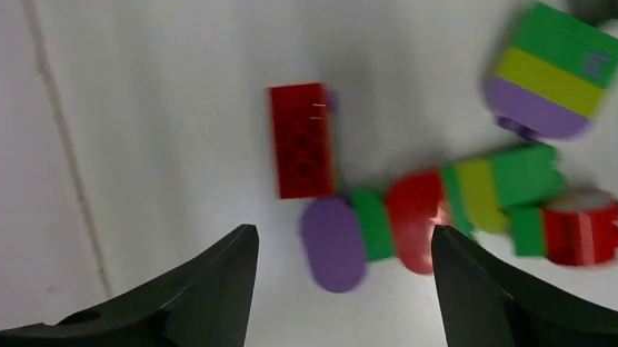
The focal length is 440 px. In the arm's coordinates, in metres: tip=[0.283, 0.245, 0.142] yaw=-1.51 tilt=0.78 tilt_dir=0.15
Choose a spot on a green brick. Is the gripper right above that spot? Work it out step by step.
Green brick: at (367, 201)
Where the gripper would land: (363, 193)
Gap right in the picture ≈ 0.002 m
Gap up in the picture ≈ -0.005 m
Picture right, in the arm's axes = (cos(yaw), sin(yaw)) = (cos(-1.51), sin(-1.51)) = (0.061, -0.998)
Picture up, in the arm's axes = (-sin(yaw), cos(yaw)) = (0.998, 0.061)
Move = gap right × picture right + gap up × picture up = 0.002 × (0.061, -0.998) + (-0.005) × (0.998, 0.061) = (-0.005, -0.002) m
Target = tip + move = (0.283, 0.245) + (-0.005, -0.002) = (0.278, 0.243) m
Distance to move = √((-0.005)² + (-0.002)²) = 0.005 m
Lined up (within 0.02 m)? 0.005 < 0.02, so yes
